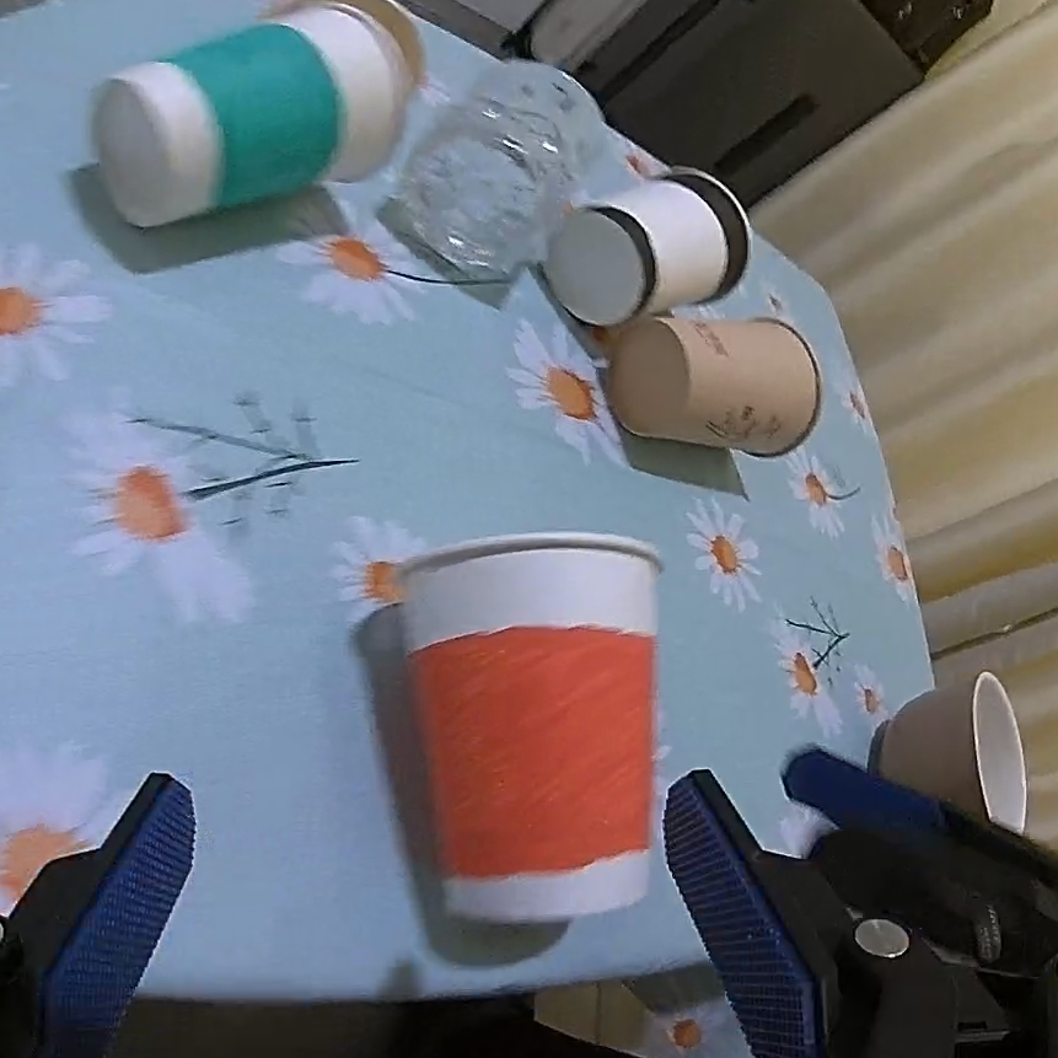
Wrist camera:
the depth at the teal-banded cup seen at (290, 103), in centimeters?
19.9 cm
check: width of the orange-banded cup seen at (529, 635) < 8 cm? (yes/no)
Yes
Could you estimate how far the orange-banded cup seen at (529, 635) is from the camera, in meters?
0.175 m
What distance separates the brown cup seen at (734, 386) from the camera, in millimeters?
292 mm
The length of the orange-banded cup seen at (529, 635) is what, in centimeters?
9.3 cm
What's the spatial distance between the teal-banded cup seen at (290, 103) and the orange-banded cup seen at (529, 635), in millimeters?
177 mm
